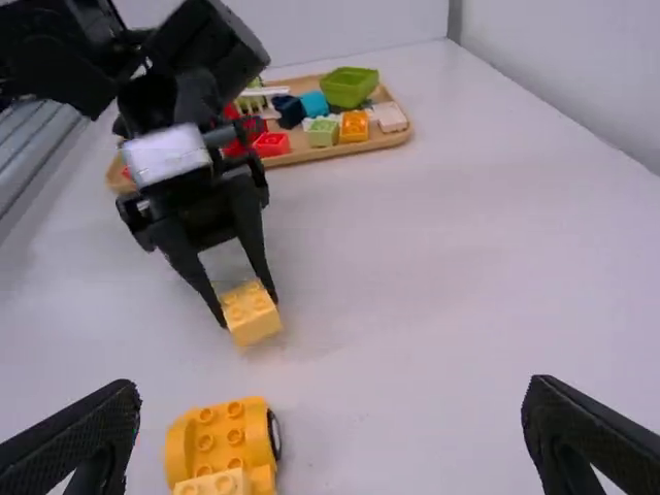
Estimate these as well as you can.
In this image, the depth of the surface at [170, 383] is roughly 277 mm.
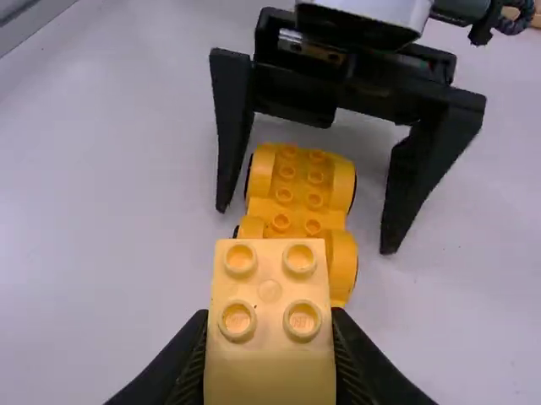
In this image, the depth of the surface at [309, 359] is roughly 81 mm.
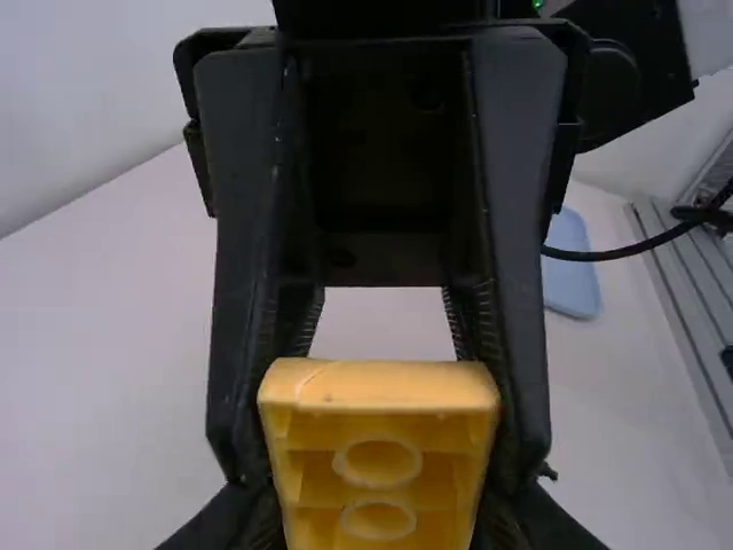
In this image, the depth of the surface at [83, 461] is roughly 273 mm.
